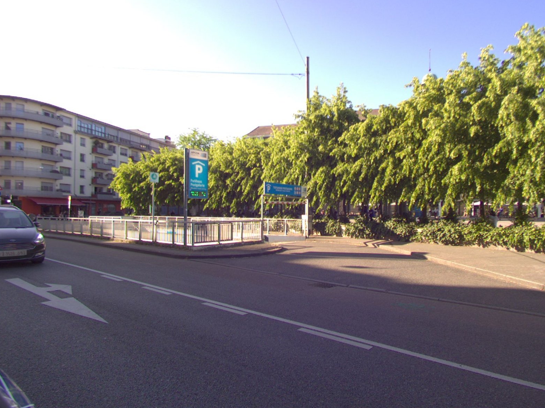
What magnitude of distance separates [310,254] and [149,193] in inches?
1008

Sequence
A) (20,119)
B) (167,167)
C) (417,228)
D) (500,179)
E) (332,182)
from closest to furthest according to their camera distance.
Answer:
(500,179), (417,228), (332,182), (167,167), (20,119)

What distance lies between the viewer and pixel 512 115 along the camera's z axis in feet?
36.4

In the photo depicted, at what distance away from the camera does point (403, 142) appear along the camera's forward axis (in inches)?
626

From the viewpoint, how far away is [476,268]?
9.19 meters

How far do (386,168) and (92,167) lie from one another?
2439 inches

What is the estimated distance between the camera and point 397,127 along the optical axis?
52.6 feet

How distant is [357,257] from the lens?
11.7 meters

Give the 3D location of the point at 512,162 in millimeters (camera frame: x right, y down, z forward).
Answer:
(9664, -1623, 13919)

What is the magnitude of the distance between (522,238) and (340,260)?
6.53m

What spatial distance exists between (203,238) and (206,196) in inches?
78.3

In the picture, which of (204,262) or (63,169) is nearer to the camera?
(204,262)

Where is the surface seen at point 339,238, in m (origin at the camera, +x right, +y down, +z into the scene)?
(3.68, 1.86, 19.03)

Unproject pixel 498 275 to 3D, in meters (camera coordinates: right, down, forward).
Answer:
(5.53, 1.71, 8.44)

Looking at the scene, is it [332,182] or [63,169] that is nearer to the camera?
[332,182]

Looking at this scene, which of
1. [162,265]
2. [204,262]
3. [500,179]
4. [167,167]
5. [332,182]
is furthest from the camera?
[167,167]

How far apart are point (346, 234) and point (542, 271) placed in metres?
11.0

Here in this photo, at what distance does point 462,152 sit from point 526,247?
393cm

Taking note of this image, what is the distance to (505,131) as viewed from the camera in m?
12.3

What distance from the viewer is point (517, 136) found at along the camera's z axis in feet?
36.9

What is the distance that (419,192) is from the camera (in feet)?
47.4

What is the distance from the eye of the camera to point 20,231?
1030 centimetres
